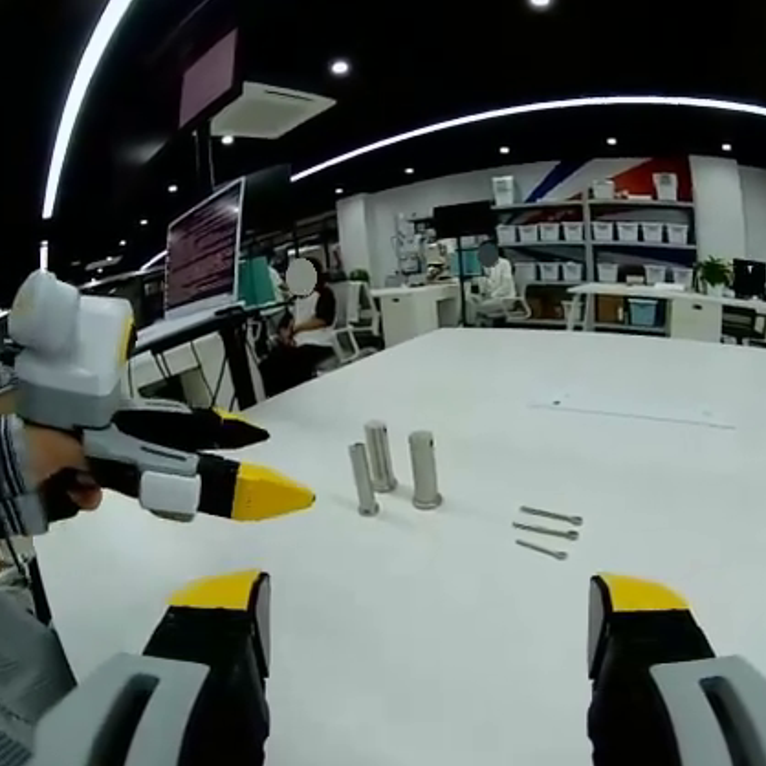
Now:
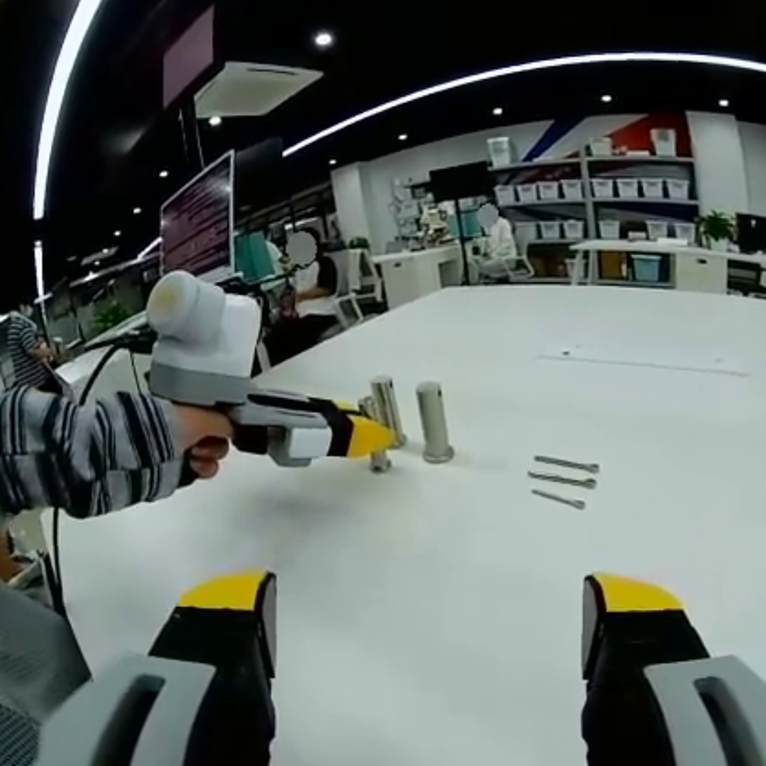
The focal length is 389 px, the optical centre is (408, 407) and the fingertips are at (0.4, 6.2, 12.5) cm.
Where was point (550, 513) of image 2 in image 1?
[533, 564]
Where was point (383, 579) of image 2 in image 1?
[371, 619]
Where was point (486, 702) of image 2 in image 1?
[471, 736]
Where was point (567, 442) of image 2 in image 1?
[552, 493]
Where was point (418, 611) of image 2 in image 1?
[404, 650]
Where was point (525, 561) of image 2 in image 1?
[507, 608]
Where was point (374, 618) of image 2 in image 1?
[362, 654]
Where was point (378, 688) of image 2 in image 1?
[366, 717]
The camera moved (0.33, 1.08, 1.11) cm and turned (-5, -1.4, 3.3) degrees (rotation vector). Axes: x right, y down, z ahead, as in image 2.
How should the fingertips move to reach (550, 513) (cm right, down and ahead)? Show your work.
Same point in image 1: (533, 564)
Lens distortion: too large to triangulate
Estimated depth ≈ 23.8 cm
Right of the camera ≈ 9.3 cm
Down from the camera ≈ 7.0 cm
From the fingertips = (right, down, depth) − fingertips = (9.3, 7.0, 23.8) − (0.4, 6.2, 12.5) = (8.9, 0.8, 11.3) cm
If I closed now, would that point be between the fingertips? no
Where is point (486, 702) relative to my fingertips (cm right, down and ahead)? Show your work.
Same point in image 1: (471, 736)
Lens distortion: too large to triangulate
Estimated depth ≈ 13.2 cm
Right of the camera ≈ 3.4 cm
Down from the camera ≈ 13.0 cm
From the fingertips = (right, down, depth) − fingertips = (3.4, 13.0, 13.2) − (0.4, 6.2, 12.5) = (3.0, 6.8, 0.7) cm
If I closed now, would that point be between the fingertips? no
